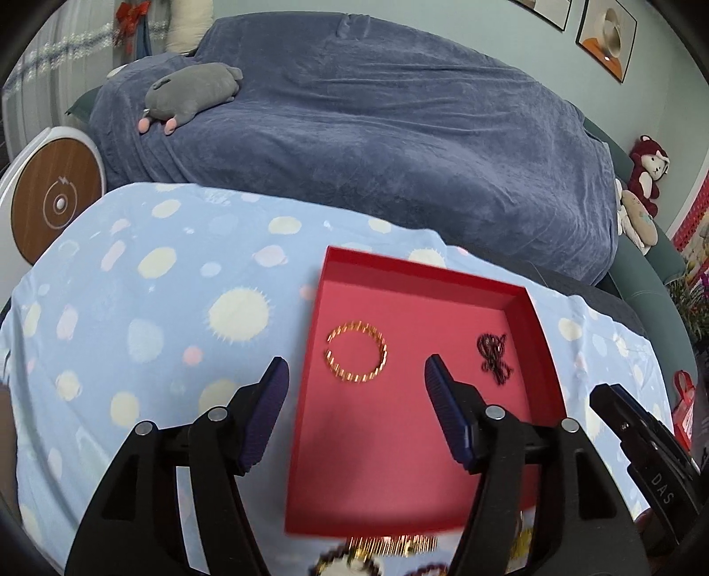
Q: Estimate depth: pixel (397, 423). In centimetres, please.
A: That's 20.8 centimetres.
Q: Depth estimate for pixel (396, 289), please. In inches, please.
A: Approximately 11.7 inches.
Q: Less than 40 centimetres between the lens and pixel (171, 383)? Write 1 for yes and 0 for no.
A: 1
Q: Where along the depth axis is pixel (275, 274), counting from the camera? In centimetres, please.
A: Around 28.8 centimetres.
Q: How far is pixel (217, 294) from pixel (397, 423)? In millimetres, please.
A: The distance is about 212 millimetres.
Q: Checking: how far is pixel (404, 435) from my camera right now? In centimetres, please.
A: I'd estimate 20.2 centimetres.
